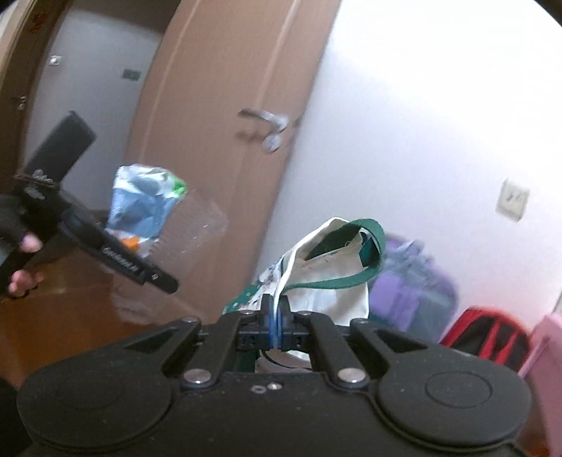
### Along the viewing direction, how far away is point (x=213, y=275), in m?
The depth is 0.960 meters.

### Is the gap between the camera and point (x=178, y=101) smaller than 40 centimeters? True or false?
False

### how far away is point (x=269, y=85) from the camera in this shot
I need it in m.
Roughly 0.766 meters.

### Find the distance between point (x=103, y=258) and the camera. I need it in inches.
Close to 6.5 inches.

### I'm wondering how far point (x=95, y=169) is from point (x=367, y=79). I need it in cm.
approx 221.7 centimeters

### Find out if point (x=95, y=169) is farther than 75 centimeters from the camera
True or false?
True

